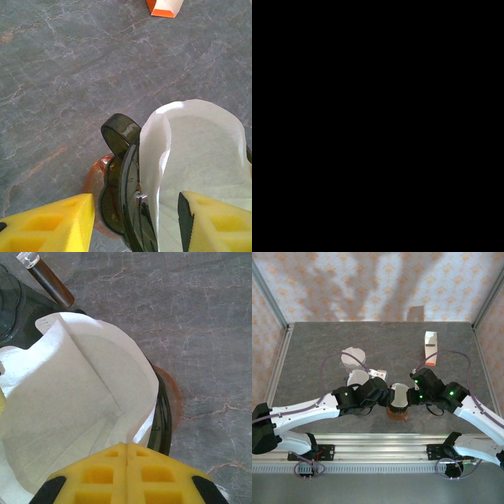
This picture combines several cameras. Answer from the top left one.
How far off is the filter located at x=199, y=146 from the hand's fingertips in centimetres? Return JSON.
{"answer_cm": 7.2}

